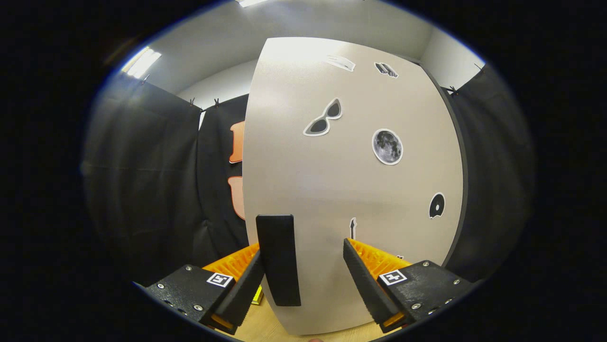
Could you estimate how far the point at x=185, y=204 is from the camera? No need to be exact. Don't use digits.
Seventy-two centimetres.

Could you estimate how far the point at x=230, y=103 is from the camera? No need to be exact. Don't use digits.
Ninety-one centimetres.

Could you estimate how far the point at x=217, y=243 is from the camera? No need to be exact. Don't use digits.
Eighty centimetres.

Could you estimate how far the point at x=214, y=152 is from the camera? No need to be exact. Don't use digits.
Eighty-seven centimetres.

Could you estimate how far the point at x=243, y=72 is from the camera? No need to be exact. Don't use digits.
One hundred thirty-seven centimetres.

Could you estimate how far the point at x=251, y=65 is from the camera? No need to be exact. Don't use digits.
One hundred thirty-six centimetres.

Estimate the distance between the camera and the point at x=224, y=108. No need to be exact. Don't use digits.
Ninety-one centimetres.

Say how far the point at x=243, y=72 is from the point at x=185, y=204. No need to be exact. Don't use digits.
One hundred seventy-nine centimetres.

